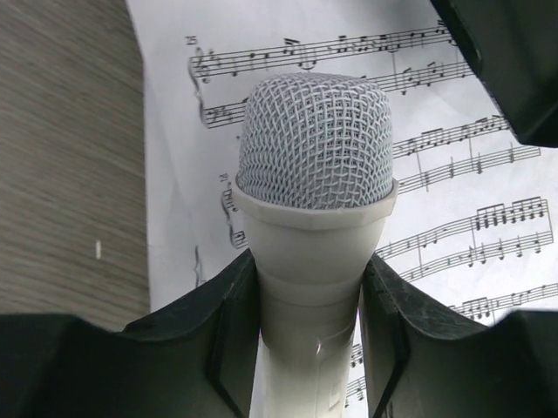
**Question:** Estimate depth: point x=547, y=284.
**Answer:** About 21.5 cm

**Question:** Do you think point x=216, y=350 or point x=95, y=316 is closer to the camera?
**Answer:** Point x=216, y=350

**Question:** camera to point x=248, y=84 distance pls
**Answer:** About 15.5 cm

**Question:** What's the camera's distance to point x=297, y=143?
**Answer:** About 9.7 cm

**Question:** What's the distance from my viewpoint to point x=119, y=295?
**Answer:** About 15.8 cm

